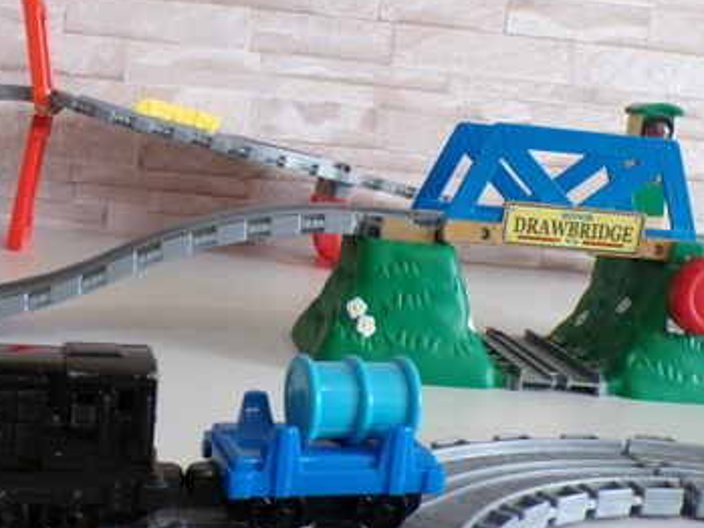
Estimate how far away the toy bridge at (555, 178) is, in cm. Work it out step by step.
Edge pixels: (418, 189), (693, 210)
True size ≈ 11.2 cm
Size in the image = √((693 - 418)² + (210 - 189)²) = 276 px
Focal length ≈ 980 px
Distance = focal length · true size / size in the image = 980 · 11.2 / 276 = 39.8 cm
